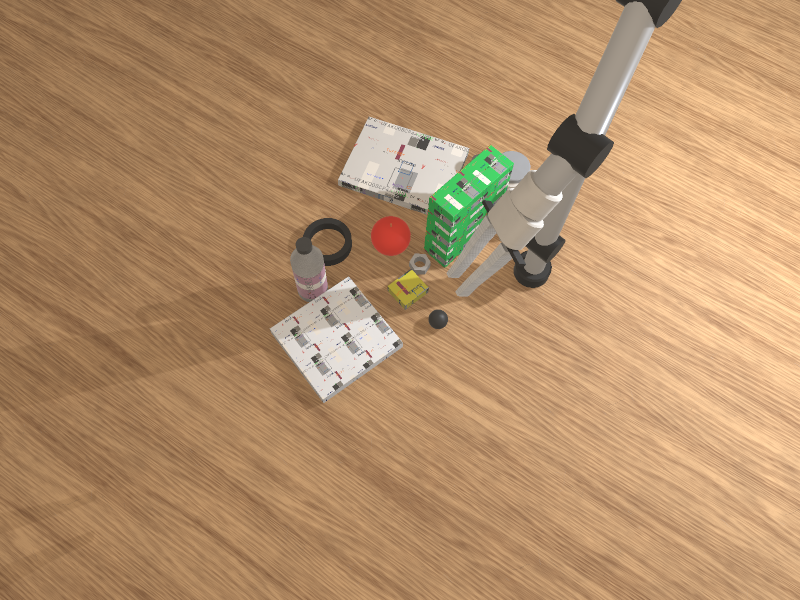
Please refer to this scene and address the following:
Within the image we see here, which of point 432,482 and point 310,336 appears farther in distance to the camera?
point 310,336

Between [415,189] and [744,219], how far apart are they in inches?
28.47

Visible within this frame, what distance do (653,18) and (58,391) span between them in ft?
3.985

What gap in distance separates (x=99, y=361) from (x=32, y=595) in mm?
429

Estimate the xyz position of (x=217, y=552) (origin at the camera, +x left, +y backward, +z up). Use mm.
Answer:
(323, -1301, -447)

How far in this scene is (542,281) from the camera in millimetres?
1507

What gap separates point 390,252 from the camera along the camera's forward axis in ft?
4.954

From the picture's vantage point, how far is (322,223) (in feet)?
5.108

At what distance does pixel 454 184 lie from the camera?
1.387 m

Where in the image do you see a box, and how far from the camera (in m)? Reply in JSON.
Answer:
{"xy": [408, 289], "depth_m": 1.497}

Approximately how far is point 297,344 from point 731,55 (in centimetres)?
127.8

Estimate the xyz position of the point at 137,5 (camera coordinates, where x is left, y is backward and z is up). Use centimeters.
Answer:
(65.4, -183.4, 73.4)

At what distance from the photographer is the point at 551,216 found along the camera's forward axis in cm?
131.2

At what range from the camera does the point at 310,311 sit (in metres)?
1.471

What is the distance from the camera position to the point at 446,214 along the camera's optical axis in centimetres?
137.0

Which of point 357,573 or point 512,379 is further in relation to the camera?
point 512,379

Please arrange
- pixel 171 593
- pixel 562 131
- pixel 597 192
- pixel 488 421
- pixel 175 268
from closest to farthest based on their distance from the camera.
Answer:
pixel 562 131
pixel 171 593
pixel 488 421
pixel 175 268
pixel 597 192

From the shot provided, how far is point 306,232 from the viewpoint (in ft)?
5.075
